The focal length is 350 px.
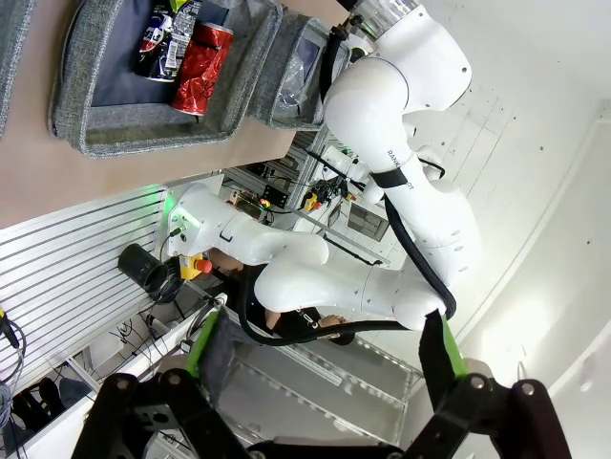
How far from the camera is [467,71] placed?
0.38 metres

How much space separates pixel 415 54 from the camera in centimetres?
37.2

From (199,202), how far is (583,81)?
3.68m

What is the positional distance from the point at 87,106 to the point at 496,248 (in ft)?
12.45

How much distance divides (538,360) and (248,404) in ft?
7.58

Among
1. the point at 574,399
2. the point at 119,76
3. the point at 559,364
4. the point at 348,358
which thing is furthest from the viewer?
the point at 348,358

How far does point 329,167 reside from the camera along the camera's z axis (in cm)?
190.8

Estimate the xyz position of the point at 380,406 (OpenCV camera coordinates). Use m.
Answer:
(0.738, 1.800, 3.269)

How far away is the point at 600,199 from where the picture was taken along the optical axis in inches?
85.05

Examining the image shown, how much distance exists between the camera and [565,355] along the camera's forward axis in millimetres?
1802

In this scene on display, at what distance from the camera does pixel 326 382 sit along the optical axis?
3.24 meters

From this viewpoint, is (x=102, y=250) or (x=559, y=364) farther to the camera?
(x=559, y=364)

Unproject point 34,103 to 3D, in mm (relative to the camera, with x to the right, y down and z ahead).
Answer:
(-277, -131, 251)

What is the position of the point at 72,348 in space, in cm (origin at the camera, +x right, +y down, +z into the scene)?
(-59.5, 28.6, 69.0)

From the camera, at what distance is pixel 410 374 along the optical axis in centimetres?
400.4

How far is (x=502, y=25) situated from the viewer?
2.57 metres

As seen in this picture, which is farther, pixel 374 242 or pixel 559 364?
pixel 374 242

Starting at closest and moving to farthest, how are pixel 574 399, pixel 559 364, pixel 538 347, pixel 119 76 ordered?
1. pixel 119 76
2. pixel 574 399
3. pixel 559 364
4. pixel 538 347

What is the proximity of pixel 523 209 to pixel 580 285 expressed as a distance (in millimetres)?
1291

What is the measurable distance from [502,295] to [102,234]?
369.2 cm

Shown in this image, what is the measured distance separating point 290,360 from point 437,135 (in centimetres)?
268.0

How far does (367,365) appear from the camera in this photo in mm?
3815

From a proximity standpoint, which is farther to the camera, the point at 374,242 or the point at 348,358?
the point at 348,358
